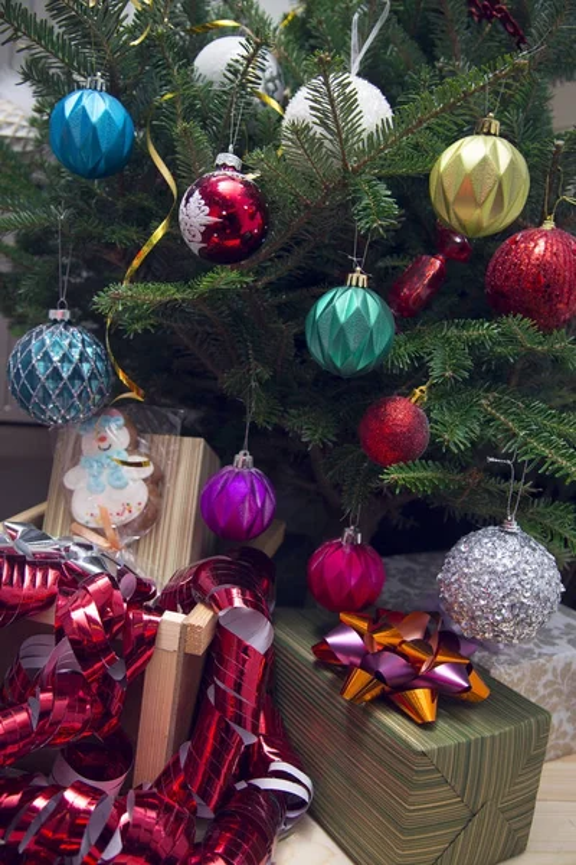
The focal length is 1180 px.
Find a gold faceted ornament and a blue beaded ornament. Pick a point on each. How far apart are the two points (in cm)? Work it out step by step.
Gold faceted ornament: at (480, 182), depth ≈ 68.8 cm
Blue beaded ornament: at (59, 372), depth ≈ 76.7 cm
Gap across the image ≈ 28.3 cm
Depth gap = 76.7 - 68.8 = 7.9 cm
Total distance = √(gap across the image² + depth gap²) = √(28.3² + 7.9²) = 29.4 cm
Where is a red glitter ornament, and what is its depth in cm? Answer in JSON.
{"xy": [223, 214], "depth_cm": 69.2}
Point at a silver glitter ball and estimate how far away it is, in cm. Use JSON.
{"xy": [500, 584], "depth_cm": 72.6}
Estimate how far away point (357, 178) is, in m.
0.685
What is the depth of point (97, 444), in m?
0.835
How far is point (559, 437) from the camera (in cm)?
72.5
